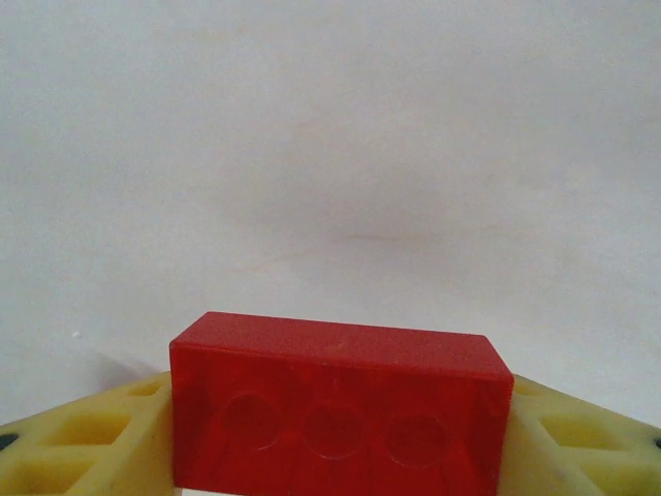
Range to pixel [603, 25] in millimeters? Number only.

132

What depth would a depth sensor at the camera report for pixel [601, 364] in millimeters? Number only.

143

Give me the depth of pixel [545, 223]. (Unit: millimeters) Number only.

141

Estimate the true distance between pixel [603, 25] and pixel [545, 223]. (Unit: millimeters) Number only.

67

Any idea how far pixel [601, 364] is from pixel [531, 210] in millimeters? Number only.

61

